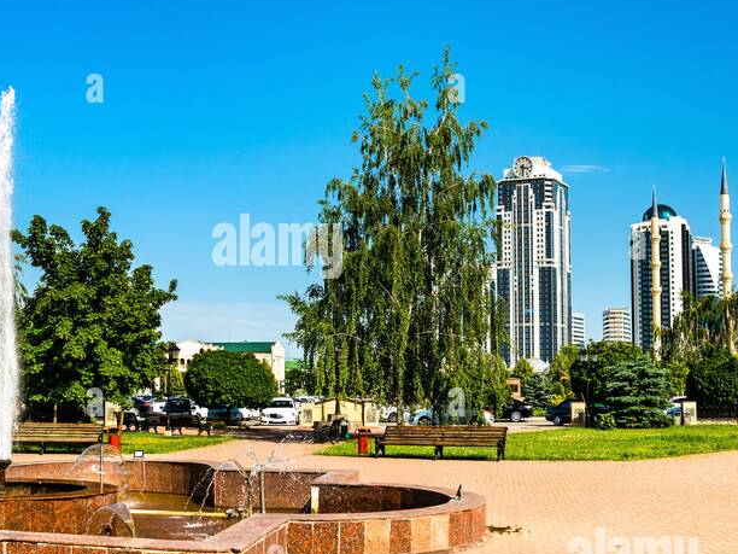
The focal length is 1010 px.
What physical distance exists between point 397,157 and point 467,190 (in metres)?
2.42

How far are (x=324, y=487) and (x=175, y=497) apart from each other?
3.95m

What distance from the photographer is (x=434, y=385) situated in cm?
3103

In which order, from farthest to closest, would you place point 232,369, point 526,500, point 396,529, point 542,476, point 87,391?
point 232,369, point 87,391, point 542,476, point 526,500, point 396,529

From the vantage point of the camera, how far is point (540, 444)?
94.5 feet

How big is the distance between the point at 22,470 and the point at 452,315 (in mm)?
15798

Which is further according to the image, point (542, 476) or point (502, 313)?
point (502, 313)

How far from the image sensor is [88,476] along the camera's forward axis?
17.8m

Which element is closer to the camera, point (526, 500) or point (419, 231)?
point (526, 500)

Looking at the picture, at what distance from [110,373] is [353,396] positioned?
7422mm

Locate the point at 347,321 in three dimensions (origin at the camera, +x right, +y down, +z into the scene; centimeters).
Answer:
(-68, 138, 3129)

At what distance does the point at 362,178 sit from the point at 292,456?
37.0 ft

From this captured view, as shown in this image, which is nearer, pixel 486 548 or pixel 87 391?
pixel 486 548

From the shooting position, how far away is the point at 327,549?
9993 millimetres

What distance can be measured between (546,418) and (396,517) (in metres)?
48.1

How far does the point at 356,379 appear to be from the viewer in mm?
30475

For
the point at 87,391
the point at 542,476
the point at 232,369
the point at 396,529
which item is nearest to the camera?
the point at 396,529

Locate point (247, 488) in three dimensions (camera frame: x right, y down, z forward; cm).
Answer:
(-184, 320, 1512)

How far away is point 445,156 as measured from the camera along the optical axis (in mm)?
32428

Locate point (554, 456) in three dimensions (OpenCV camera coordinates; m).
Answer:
(4.51, 4.42, 25.20)

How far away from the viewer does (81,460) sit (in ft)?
60.9

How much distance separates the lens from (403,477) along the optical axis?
19.8 meters

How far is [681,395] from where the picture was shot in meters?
63.3
